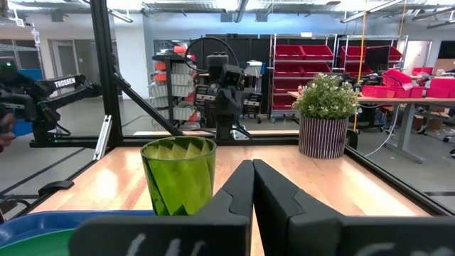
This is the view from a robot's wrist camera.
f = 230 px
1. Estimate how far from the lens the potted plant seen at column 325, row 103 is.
Approximately 0.602 m.
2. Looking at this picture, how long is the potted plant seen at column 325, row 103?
Approximately 0.233 m.
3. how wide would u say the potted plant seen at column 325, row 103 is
Approximately 0.154 m.
